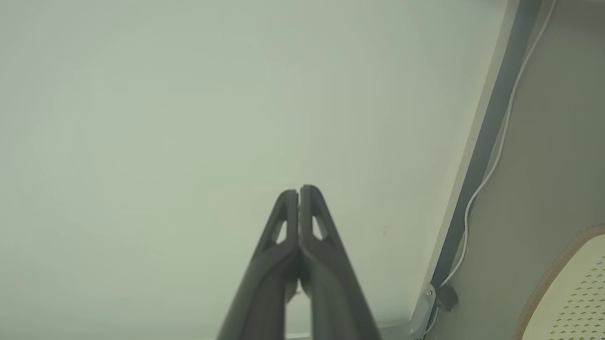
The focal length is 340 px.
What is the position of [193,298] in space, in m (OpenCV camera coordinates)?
(-0.289, 0.339, 0.878)

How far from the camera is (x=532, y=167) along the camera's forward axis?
0.662m

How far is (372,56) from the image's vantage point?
652mm

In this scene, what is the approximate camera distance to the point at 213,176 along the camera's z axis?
72.2 cm

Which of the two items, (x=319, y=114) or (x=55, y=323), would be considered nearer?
(x=319, y=114)

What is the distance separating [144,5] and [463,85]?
62.8cm

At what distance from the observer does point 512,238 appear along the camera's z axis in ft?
2.350

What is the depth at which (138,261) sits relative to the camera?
80.1cm

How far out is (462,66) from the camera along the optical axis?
689 millimetres

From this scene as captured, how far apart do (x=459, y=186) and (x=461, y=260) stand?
22.1 cm

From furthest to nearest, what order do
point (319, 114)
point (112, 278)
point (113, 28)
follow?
point (112, 278)
point (319, 114)
point (113, 28)

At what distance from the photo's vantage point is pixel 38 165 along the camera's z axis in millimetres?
662

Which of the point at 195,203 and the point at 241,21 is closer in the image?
the point at 241,21

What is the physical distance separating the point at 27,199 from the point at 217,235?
0.407m

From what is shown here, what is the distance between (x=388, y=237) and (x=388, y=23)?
0.510m

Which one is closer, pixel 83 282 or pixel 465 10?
pixel 465 10

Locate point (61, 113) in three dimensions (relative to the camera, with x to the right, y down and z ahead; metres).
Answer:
(-0.458, -0.107, 0.620)

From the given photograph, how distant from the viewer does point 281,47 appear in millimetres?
620

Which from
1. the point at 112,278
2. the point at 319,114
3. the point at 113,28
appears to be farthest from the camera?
the point at 112,278

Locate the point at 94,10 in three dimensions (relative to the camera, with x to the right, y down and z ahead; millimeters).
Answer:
(-351, -268, 550)

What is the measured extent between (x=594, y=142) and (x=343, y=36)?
0.451 meters

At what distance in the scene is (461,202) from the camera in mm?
834

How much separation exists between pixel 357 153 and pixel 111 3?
21.18 inches
